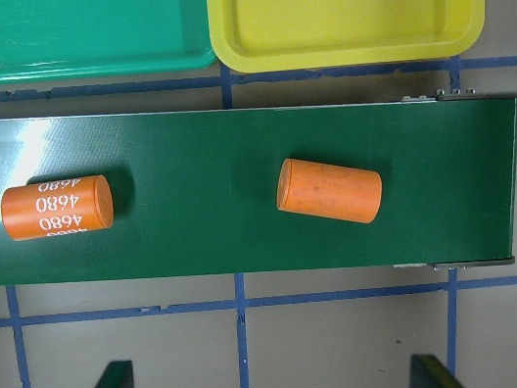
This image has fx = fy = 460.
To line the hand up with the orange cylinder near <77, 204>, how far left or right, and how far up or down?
Left: 0.143 metres, up: 0.033 metres
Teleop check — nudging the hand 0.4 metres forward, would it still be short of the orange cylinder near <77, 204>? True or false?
False
